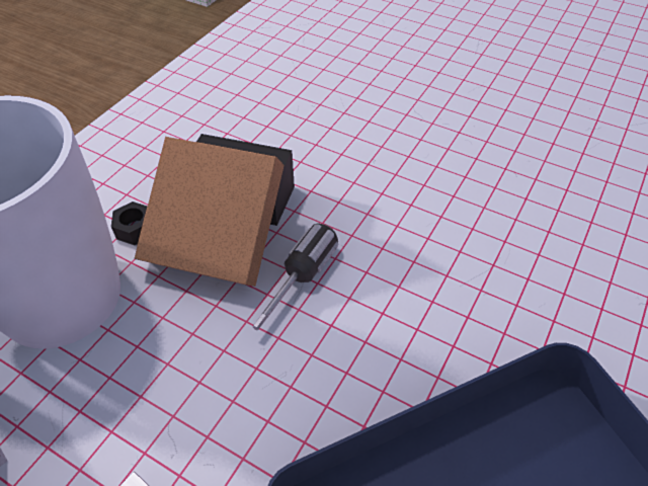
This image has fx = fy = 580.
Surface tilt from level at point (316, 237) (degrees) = 7
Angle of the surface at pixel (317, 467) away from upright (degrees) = 0
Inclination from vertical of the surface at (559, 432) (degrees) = 90
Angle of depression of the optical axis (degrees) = 50
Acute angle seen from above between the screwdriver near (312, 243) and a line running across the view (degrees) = 60
